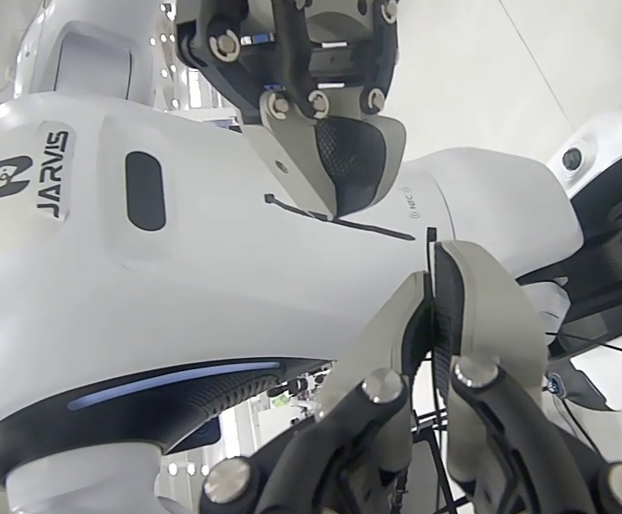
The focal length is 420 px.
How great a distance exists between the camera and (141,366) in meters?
0.296

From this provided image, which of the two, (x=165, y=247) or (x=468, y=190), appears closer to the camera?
(x=165, y=247)

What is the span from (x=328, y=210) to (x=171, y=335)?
18.1 centimetres

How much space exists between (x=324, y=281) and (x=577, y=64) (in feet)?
4.026

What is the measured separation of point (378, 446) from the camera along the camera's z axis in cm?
7.8

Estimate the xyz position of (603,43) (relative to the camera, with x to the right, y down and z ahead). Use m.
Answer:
(0.802, -0.603, 1.000)

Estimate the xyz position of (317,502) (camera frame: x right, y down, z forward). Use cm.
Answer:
(0.1, 3.9, 6.6)

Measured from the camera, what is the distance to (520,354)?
8.7 cm

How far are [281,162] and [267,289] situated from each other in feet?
0.612

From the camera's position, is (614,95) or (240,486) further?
(614,95)

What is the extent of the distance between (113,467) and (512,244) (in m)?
0.392

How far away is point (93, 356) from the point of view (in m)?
0.285

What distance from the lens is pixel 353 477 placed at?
0.075 meters

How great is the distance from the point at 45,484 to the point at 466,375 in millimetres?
323

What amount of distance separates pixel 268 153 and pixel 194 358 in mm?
201

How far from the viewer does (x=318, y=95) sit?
0.143m

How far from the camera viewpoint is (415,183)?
41.3 cm

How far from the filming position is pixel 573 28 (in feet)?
3.613

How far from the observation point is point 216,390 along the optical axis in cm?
35.2

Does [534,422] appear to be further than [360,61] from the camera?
No

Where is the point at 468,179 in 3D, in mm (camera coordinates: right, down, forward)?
(167, -82, 416)

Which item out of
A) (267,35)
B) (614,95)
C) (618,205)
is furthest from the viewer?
(614,95)

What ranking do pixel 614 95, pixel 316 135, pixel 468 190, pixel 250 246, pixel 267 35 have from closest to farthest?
pixel 267 35, pixel 316 135, pixel 250 246, pixel 468 190, pixel 614 95
